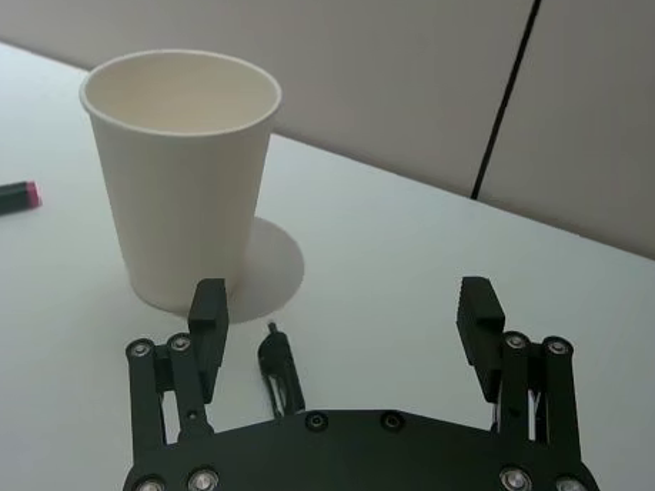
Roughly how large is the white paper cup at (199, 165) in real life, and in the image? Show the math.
Actual span ≈ 12.8 cm
Edge pixels: (168, 50), (232, 287)
Span in the image = √((232 - 168)² + (287 - 50)²) = 245 px
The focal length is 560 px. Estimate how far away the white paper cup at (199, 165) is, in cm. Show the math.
Distance = focal length · actual span / span in the image = 560 · 12.8 / 245 = 29.3 cm
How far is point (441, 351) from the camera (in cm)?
29.0
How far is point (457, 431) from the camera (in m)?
0.11
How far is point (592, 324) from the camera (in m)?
0.32
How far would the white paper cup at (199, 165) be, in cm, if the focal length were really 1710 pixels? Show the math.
Distance = focal length · actual span / span in the image = 1710 · 12.8 / 245 = 89.3 cm
